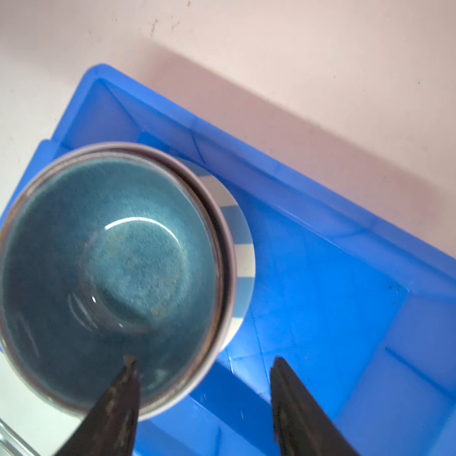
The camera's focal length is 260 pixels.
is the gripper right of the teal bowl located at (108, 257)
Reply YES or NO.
YES

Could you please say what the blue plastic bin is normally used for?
It is normally used for holding and storing things.

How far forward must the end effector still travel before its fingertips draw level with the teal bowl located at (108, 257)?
About 4.4 in.

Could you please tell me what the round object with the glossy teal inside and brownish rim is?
A bowl.

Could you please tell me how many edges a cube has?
A cube has twelve edges.

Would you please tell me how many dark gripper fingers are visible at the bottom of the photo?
There are two dark gripper fingers visible.

